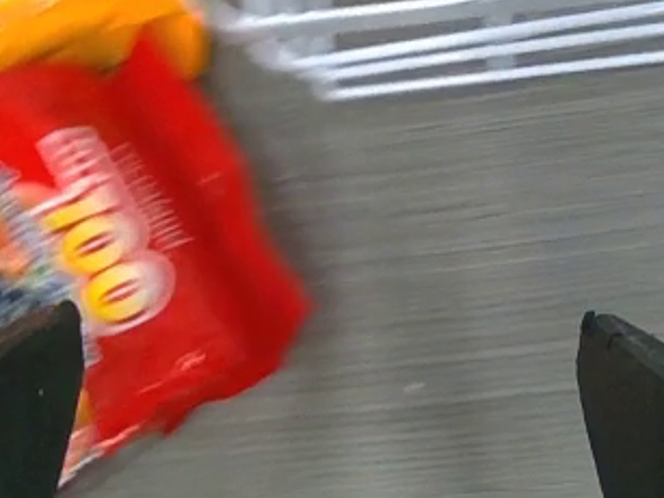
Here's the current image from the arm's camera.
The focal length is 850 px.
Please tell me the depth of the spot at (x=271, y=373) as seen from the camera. Roughly 0.281 m.
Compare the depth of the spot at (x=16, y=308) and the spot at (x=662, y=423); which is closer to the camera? The spot at (x=662, y=423).
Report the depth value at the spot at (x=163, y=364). Roughly 0.262 m.
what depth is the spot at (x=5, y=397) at Roughly 0.115 m.
